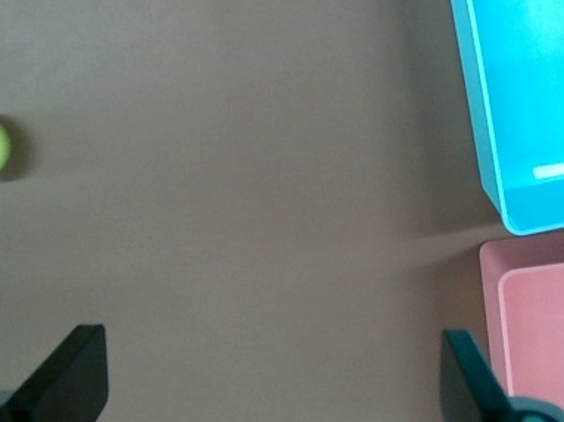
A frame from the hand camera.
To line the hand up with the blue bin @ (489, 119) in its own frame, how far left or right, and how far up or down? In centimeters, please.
The sideways and vertical offset from the gripper's axis to the blue bin @ (489, 119) is 14.9 cm right and 3.8 cm up.
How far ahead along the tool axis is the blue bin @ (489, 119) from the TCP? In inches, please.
11.2 in ahead.
